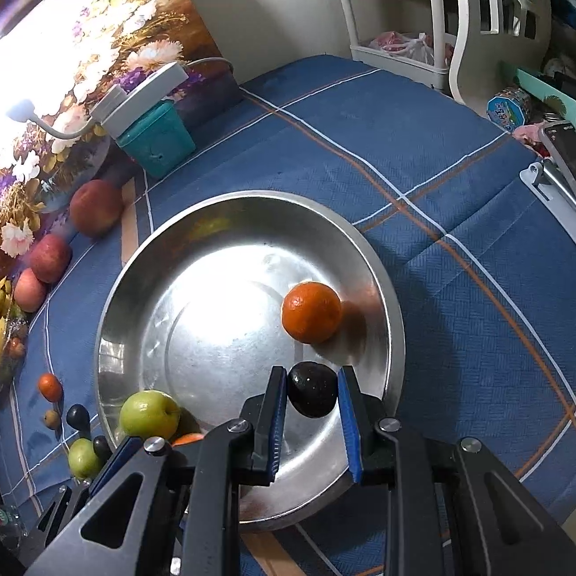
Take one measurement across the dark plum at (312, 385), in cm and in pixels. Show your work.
Physical size ≈ 2.6 cm
Opposite edges: (312, 361), (312, 418)
Apparent size = 418 - 361 = 57 px
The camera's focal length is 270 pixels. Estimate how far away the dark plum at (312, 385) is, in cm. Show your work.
Depth = focal length * physical size / apparent size = 270 * 2.6 / 57 = 12.3 cm
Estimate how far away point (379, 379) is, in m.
0.136
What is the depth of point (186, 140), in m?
0.272
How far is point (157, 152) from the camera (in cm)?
25.5
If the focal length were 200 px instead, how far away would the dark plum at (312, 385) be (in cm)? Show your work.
Depth = focal length * physical size / apparent size = 200 * 2.6 / 57 = 9.1 cm
